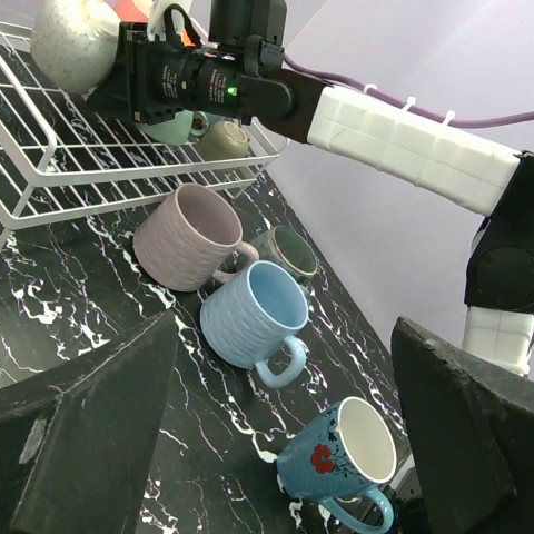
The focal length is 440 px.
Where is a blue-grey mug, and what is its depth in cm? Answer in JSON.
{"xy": [343, 455], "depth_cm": 38.0}
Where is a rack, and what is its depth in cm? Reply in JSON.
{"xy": [43, 161], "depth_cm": 31.9}
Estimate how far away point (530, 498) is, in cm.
6.5
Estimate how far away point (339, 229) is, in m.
0.833
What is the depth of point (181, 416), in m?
0.411
